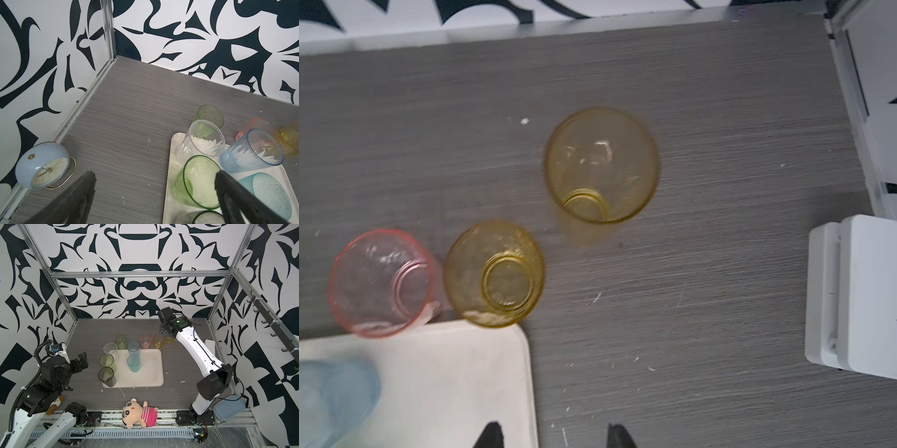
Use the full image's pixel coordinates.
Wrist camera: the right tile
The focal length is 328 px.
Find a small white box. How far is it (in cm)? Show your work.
Position in the image: (864, 297)
Opposite edges: (862, 373), (866, 215)
Apparent size = sqrt((866 - 862)^2 + (373 - 215)^2) = 158 px
Physical size: about 14.1 cm
Distance = focal length * physical size / apparent size = 328 * 14.1 / 158 = 29.3 cm
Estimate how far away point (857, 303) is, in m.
0.31
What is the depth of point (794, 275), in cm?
36.7
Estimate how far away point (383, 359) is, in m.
0.34
